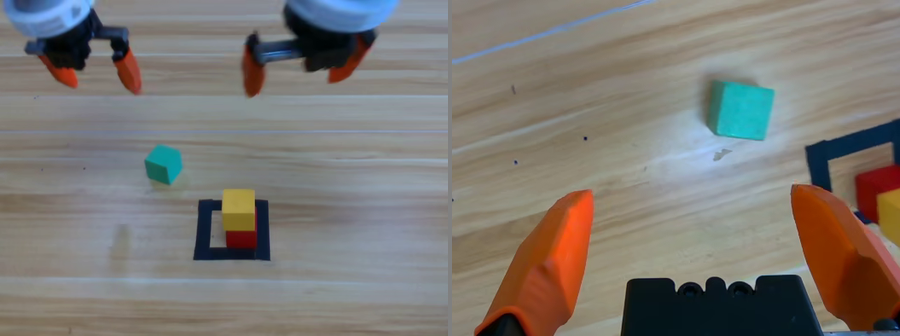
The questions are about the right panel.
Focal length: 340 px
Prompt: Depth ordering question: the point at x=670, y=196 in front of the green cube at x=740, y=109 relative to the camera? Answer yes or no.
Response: No.

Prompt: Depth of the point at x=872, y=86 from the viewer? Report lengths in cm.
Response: 30.1cm.

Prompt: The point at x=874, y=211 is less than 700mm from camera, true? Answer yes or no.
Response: Yes.

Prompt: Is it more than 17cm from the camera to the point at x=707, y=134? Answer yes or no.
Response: Yes.

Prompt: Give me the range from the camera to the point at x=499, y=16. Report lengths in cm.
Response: 26.2cm.

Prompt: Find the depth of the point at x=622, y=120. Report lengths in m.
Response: 0.294m.

